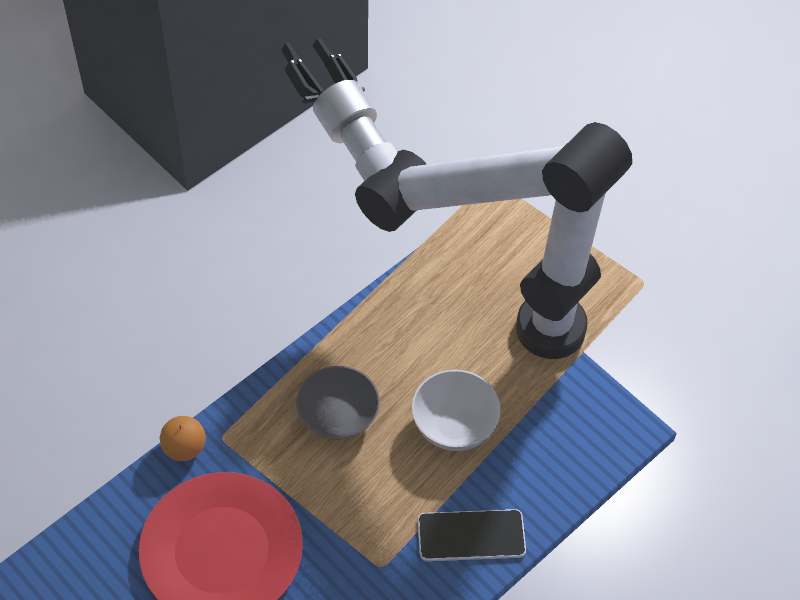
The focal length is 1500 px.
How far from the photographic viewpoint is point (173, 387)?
3.230 meters

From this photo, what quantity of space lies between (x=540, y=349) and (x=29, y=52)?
6.134 ft

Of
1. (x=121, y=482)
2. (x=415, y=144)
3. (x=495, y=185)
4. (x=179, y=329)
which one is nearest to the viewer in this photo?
(x=495, y=185)

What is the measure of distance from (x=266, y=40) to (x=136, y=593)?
4.959ft

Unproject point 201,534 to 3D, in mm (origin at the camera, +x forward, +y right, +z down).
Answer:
(2275, -300, 355)

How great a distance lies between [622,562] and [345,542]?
938 millimetres

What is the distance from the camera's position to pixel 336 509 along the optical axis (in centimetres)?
230.7

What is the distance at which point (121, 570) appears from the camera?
2.245 metres

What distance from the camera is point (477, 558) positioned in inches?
89.09

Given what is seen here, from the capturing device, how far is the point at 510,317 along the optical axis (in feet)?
8.219

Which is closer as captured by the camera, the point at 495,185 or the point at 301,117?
the point at 495,185

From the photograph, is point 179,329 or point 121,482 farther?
point 179,329

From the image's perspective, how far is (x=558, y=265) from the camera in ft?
7.476

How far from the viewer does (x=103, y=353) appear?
3.272 metres

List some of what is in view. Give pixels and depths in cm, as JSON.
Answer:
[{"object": "plate", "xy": [221, 541], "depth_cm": 227.0}]

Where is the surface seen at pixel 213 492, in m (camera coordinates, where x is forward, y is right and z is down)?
(2.306, -0.286, 0.295)

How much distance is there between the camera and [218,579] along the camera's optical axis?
7.338 feet

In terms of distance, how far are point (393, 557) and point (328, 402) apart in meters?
0.283
